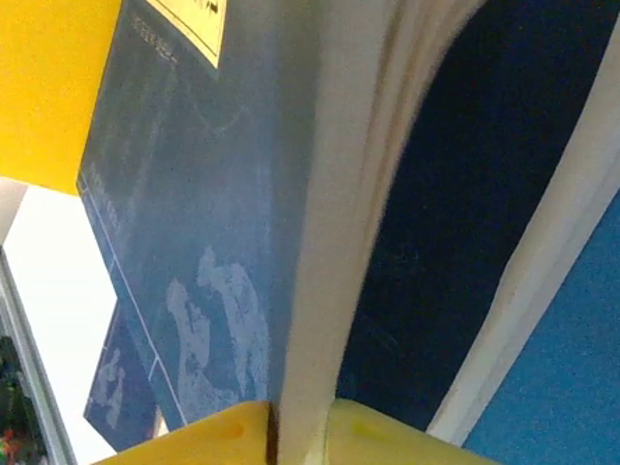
Q1. Distance from camera to the shelved book at pixel (x=196, y=247) minus distance to the point at (x=570, y=63): what is it, in millimetres? Roughly is fine.
A1. By about 38 millimeters.

Q2. What's farther from the viewpoint: the point at (x=94, y=414) or the point at (x=589, y=340)?
A2. The point at (x=94, y=414) is further away.

Q3. In three-dimensional space, how far apart are the shelved book at pixel (x=196, y=247) and the point at (x=492, y=337), in millimetres? Roughly is fine.
A3. It's about 73 millimeters.

